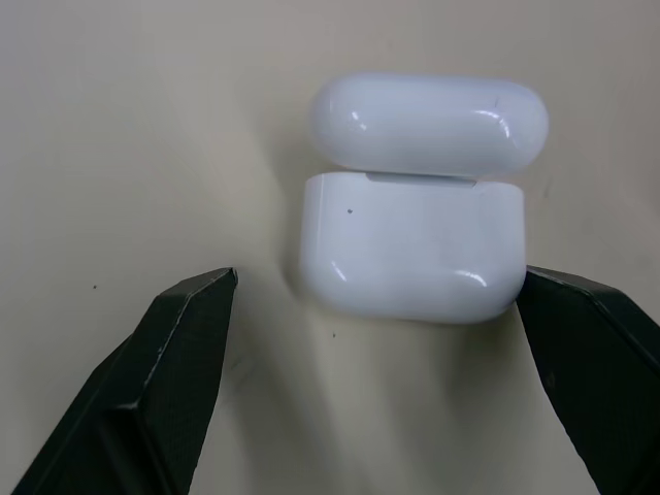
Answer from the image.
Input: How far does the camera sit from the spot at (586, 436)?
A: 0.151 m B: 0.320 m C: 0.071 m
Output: C
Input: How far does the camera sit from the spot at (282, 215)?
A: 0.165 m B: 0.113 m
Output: B
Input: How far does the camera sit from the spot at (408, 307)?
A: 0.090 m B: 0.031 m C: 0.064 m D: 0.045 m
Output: A
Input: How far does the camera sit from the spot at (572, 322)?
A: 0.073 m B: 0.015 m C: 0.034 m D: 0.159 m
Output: A
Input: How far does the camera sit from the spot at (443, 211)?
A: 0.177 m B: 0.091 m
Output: B
